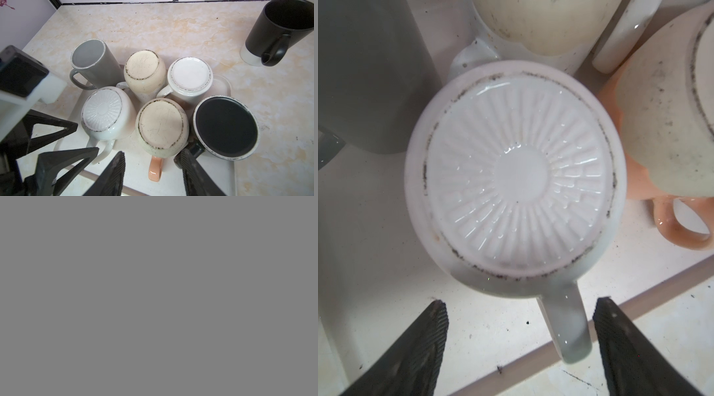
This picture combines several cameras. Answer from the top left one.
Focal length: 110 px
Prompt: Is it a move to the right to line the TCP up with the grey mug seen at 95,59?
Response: no

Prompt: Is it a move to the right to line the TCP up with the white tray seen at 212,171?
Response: yes

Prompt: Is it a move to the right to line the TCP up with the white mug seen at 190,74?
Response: yes

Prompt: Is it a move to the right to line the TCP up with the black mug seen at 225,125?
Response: yes

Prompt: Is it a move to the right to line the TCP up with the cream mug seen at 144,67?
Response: no

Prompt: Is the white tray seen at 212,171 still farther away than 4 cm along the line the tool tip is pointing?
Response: yes

